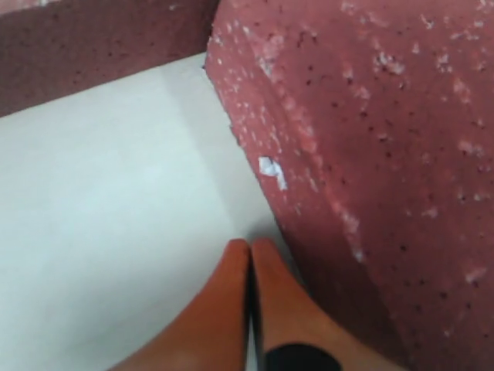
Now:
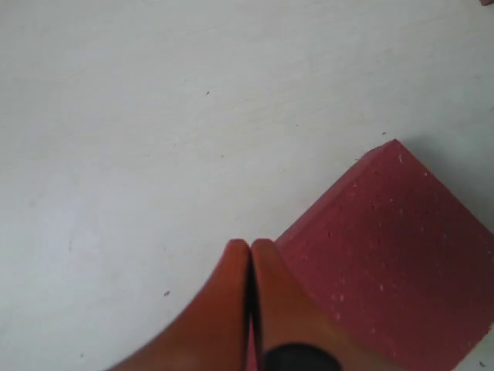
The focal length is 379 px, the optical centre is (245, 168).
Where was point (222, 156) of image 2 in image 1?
out of view
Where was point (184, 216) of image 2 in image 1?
out of view
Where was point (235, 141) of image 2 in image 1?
out of view
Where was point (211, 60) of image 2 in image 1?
out of view
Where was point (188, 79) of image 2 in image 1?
out of view
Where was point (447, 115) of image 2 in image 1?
out of view
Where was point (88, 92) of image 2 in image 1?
out of view
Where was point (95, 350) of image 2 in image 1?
out of view
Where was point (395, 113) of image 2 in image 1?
out of view
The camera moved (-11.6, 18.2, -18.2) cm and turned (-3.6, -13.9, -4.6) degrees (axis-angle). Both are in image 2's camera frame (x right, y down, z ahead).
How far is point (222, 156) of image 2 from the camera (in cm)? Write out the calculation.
In image 1: out of view, so can't triangulate
Depth ≈ 28.5 cm
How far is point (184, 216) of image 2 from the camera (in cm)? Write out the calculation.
In image 1: out of view, so can't triangulate
Depth ≈ 28.0 cm
